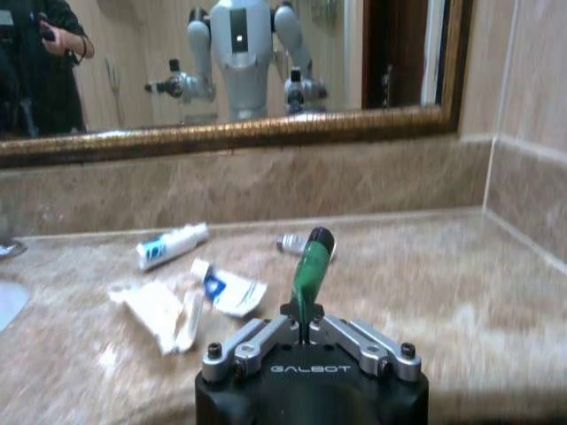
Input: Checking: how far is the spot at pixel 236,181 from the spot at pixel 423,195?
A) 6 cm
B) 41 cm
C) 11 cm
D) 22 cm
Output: B
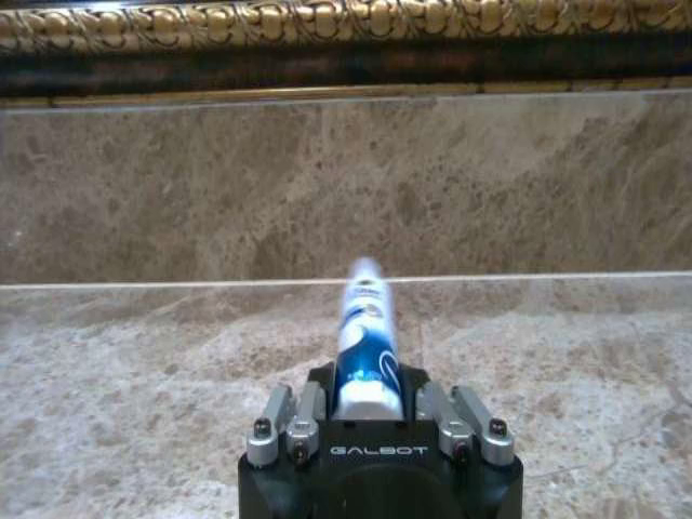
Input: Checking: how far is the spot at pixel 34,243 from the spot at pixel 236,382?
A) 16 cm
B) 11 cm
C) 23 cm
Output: C
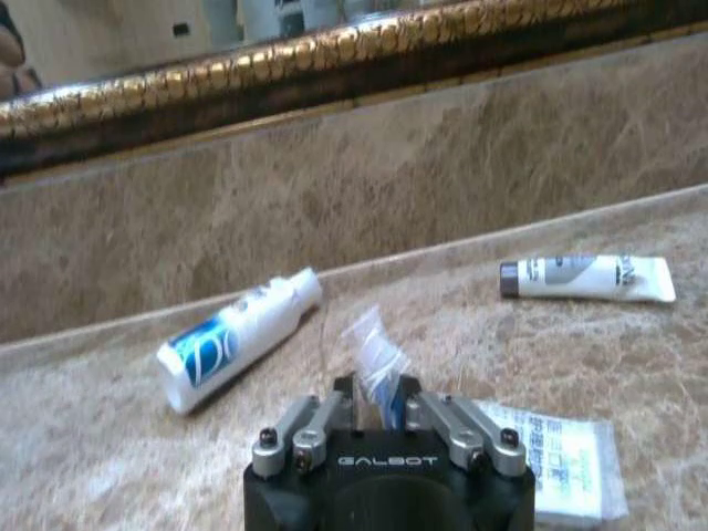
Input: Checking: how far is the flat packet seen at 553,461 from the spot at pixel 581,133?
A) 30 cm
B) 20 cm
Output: A
